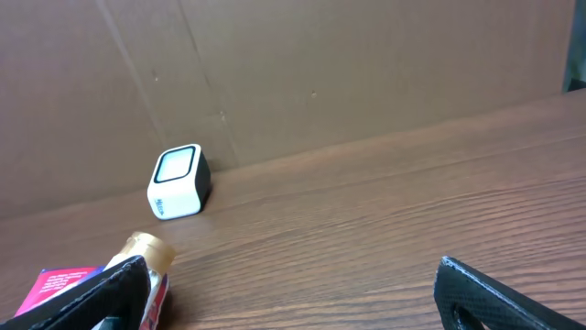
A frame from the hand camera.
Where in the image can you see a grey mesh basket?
The camera can't see the grey mesh basket from here.
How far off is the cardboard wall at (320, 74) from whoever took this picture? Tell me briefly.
Looks like 57.9 centimetres.
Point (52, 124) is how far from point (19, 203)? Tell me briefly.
Straight line: 26.5 centimetres.
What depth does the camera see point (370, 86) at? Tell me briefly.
Looks like 58.6 centimetres.
